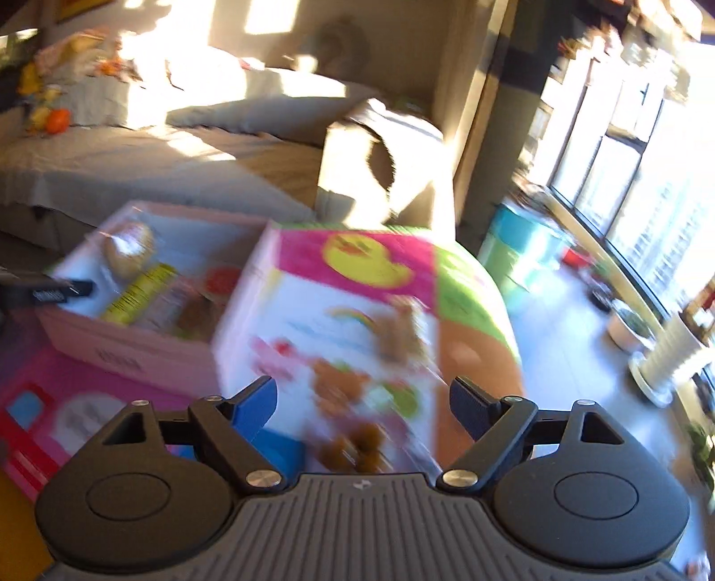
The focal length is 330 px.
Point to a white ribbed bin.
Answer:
(666, 358)

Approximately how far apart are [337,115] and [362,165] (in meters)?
0.61

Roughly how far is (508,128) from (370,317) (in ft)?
3.45

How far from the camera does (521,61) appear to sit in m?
0.85

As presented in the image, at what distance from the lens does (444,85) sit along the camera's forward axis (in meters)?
0.91

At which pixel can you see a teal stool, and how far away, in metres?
[523, 259], 1.242 metres

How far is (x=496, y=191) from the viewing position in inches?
46.62

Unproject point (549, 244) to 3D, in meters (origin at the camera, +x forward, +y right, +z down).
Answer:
(1.180, 0.756, -0.231)

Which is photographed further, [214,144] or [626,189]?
[626,189]

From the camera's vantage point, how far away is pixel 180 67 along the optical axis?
1.01 metres

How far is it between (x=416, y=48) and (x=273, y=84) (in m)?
0.60

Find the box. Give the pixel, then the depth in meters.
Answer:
(130, 344), 0.213 meters

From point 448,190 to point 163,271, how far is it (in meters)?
0.56

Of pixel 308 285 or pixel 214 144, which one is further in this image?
pixel 214 144

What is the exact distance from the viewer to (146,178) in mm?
736

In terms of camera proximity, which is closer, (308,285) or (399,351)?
(399,351)

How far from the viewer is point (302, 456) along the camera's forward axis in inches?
9.17

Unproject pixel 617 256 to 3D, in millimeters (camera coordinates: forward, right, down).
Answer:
(2028, 2003, -350)

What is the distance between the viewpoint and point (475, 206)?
123.5 centimetres

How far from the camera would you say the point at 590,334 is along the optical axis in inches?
59.17
